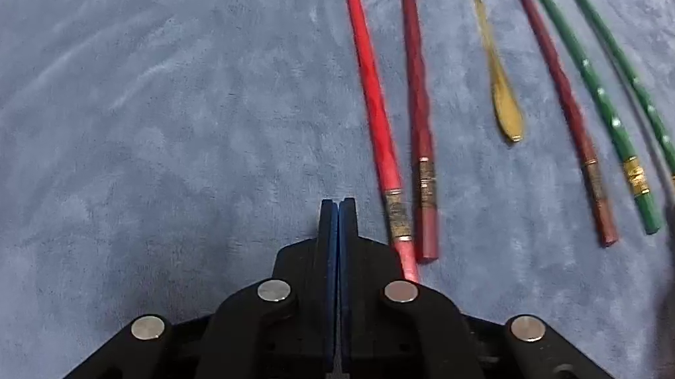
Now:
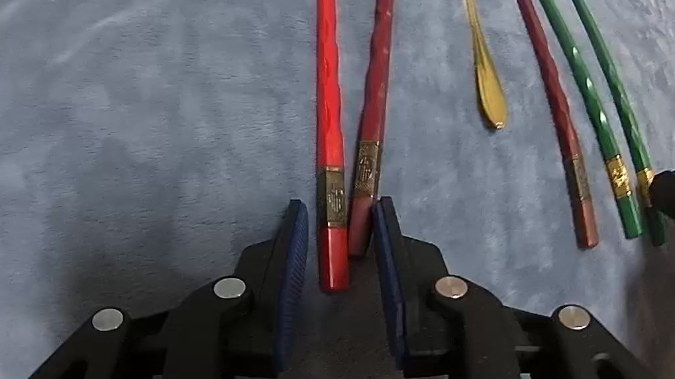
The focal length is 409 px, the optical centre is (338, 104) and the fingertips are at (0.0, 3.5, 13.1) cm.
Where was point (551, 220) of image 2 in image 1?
[571, 222]
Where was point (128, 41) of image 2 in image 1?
[178, 86]
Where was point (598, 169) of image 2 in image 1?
[615, 172]
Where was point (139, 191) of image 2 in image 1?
[197, 216]
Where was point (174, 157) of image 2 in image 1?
[227, 186]
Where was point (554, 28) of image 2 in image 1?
[565, 42]
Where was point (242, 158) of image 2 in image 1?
[288, 183]
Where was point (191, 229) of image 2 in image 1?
[245, 247]
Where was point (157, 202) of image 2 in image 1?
[214, 225]
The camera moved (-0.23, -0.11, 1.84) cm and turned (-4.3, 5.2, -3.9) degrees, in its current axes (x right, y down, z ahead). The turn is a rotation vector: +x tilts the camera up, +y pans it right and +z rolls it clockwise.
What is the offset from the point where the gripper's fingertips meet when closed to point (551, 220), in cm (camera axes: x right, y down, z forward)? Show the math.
In image 1: (571, 222)
Lens distortion: too large to triangulate
Estimated depth ≈ 14.2 cm
Right of the camera ≈ 8.5 cm
Down from the camera ≈ 4.6 cm
From the fingertips = (right, down, depth) − fingertips = (8.5, 4.6, 14.2) − (0.0, 3.5, 13.1) = (8.5, 1.1, 1.1) cm
Is that point where the fingertips would close? no
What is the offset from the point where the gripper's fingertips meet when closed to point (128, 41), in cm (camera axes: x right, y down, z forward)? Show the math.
In image 1: (178, 86)
Lens distortion: too large to triangulate
Estimated depth ≈ 14.0 cm
Right of the camera ≈ -8.0 cm
Down from the camera ≈ -2.4 cm
From the fingertips = (right, down, depth) − fingertips = (-8.0, -2.4, 14.0) − (0.0, 3.5, 13.1) = (-8.0, -5.9, 0.9) cm
Is that point where the fingertips would close? no
